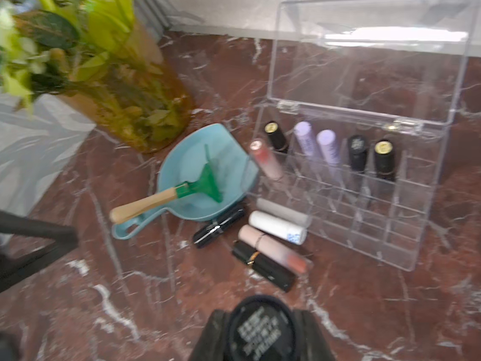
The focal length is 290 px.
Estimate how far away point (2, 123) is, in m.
0.553
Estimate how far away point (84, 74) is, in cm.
39.8
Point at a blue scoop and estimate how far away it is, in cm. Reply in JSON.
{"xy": [182, 165], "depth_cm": 45.9}
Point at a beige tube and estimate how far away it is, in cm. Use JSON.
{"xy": [272, 248], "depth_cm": 32.4}
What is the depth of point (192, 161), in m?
0.456
